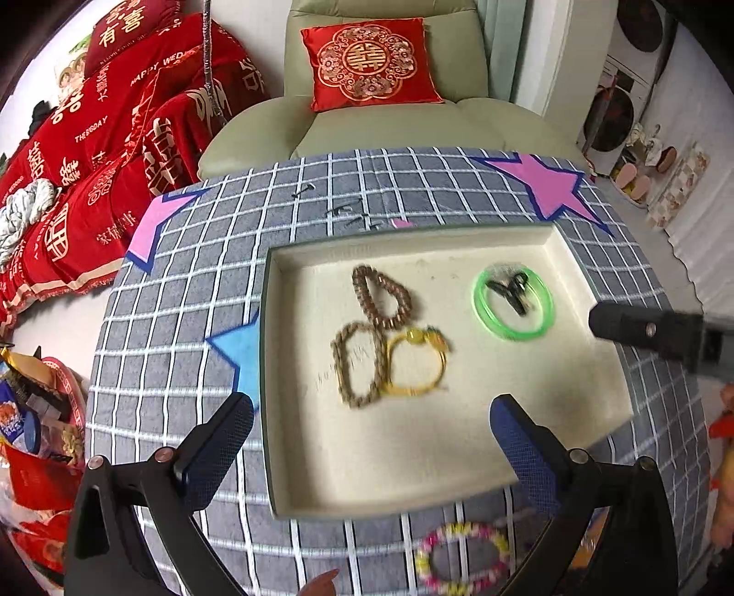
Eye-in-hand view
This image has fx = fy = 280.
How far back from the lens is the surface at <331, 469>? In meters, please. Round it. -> Looks like 0.17 m.
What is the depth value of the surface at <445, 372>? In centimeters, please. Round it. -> Roughly 21 cm.
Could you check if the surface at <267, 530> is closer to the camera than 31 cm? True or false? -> true
